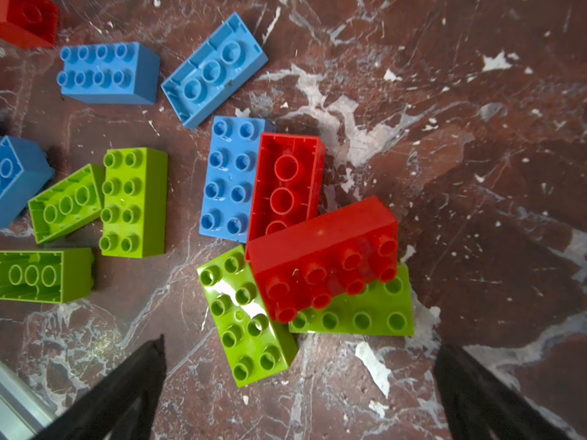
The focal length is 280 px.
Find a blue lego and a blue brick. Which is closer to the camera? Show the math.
Blue lego: pixel (12, 176), depth ≈ 20.1 cm
Blue brick: pixel (228, 58), depth ≈ 17.2 cm
Comparison: 17.2 < 20.1
Closer: blue brick
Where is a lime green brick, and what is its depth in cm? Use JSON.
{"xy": [258, 341], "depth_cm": 14.5}
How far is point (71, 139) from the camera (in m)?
0.215
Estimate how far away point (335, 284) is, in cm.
12.5
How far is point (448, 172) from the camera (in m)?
0.141
